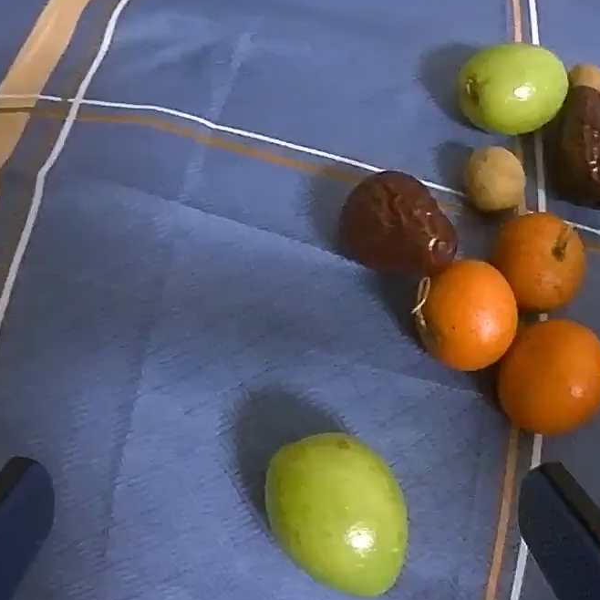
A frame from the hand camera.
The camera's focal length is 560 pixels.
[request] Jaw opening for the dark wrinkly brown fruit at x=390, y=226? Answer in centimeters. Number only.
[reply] 3.7
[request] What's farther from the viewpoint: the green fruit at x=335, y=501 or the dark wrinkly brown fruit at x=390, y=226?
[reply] dark wrinkly brown fruit
